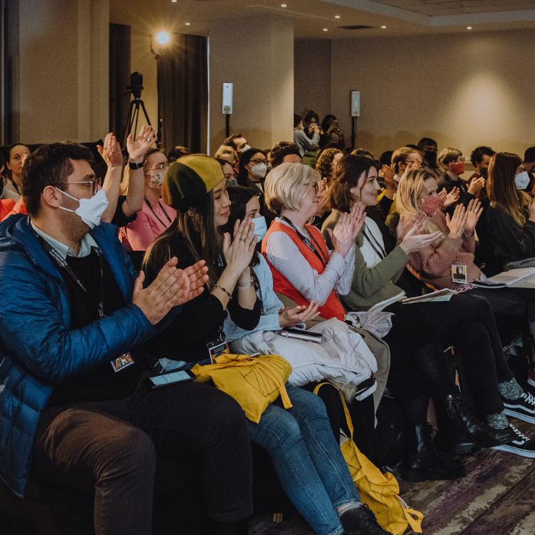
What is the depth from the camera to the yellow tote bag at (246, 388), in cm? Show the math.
Edge pixels: (191, 370), (290, 374)
Real size across the line of sight ≈ 30.6 cm
Apparent size = sqrt((290 - 191)^2 + (374 - 370)^2) = 99 px
Focal length ≈ 880 px
Distance from the camera = focal length * real size / apparent size = 880 * 30.6 / 99 = 272.0 cm
